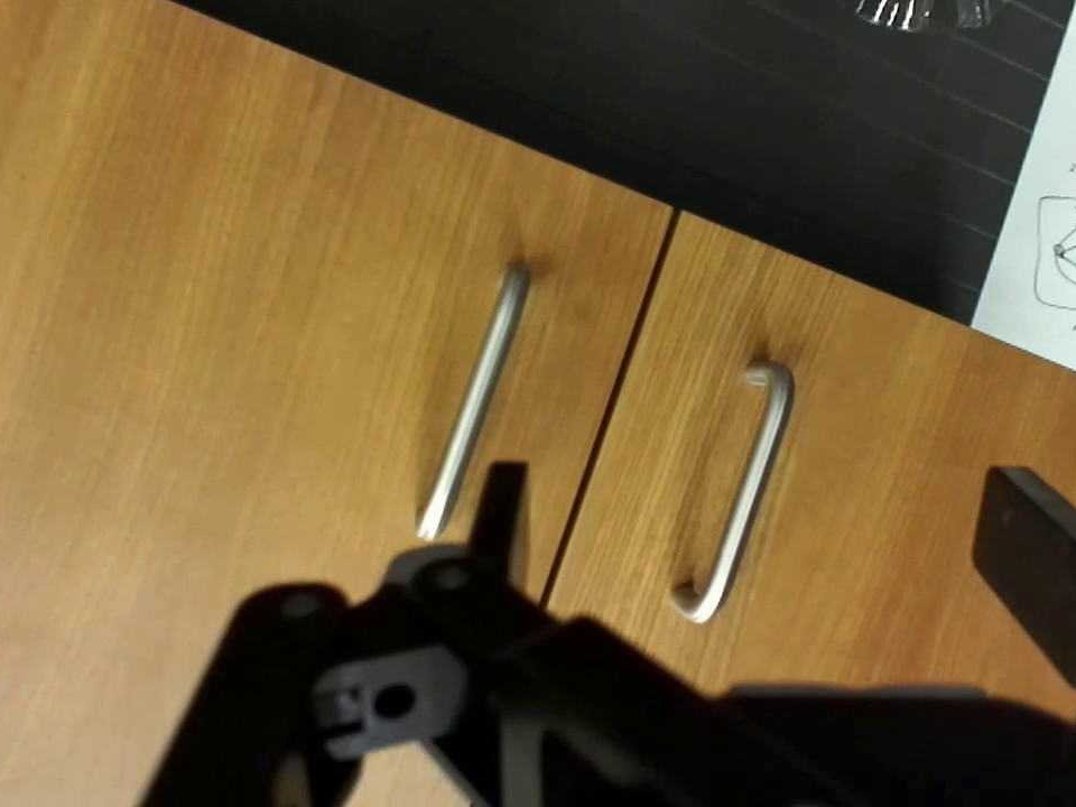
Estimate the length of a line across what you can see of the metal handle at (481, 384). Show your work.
True size ≈ 9.9 cm
Edges: (427, 539), (523, 266)
Apparent size = √((523 - 427)² + (539 - 266)²) = 289 px
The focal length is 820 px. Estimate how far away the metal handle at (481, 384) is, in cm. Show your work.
Depth = focal length · true size / apparent size = 820 · 9.9 / 289 = 28.1 cm
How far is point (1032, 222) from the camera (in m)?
0.923
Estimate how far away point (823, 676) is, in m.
0.341
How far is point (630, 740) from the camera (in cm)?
7.9
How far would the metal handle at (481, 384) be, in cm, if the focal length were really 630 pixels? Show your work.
Depth = focal length · true size / apparent size = 630 · 9.9 / 289 = 21.6 cm
